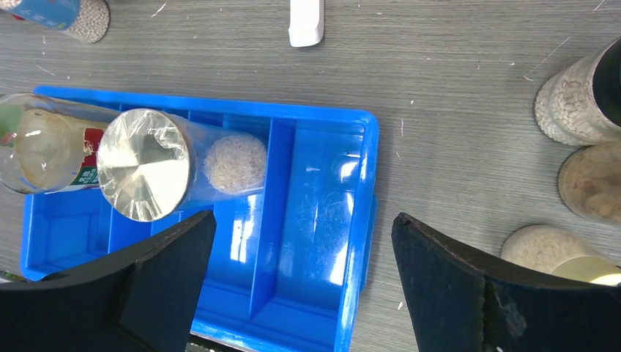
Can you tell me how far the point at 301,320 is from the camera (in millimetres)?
290

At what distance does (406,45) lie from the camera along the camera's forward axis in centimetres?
29.6

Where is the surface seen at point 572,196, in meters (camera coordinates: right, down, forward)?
(0.212, 0.014, 0.250)

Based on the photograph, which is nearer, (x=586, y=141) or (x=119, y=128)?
(x=119, y=128)

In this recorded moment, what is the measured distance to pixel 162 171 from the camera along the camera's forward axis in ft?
0.609

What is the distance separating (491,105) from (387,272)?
0.591 feet

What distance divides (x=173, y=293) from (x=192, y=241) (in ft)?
0.073

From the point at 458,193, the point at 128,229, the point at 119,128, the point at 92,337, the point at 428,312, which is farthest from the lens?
the point at 128,229

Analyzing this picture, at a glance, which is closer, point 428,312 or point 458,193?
point 428,312

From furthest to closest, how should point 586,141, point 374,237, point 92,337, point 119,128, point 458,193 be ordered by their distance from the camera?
1. point 374,237
2. point 458,193
3. point 586,141
4. point 119,128
5. point 92,337

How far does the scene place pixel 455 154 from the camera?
288 millimetres

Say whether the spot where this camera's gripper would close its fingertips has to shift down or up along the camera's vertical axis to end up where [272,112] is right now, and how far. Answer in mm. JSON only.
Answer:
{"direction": "up", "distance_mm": 70}

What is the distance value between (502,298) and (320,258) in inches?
10.42

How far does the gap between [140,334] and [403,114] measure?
274mm

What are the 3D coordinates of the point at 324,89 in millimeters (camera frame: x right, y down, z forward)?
(18, -91, 319)

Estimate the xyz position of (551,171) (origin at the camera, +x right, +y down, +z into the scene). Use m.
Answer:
(0.209, -0.007, 0.267)

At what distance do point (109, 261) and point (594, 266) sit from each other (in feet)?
0.800

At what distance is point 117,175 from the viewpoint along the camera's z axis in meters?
0.194

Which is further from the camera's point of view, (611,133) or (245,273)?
(245,273)

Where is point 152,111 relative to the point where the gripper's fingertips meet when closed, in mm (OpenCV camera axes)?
(-88, -58, 37)

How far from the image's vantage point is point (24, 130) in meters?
0.186

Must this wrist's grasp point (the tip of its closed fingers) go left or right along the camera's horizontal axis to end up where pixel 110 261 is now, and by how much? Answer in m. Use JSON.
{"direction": "left", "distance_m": 0.051}

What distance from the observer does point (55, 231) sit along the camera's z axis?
34.7 centimetres

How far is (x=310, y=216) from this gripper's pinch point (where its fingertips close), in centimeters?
17.6

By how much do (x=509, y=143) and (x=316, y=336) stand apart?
0.771 feet

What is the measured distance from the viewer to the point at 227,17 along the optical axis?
347 millimetres

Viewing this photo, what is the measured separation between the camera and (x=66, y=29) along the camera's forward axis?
36.3 centimetres
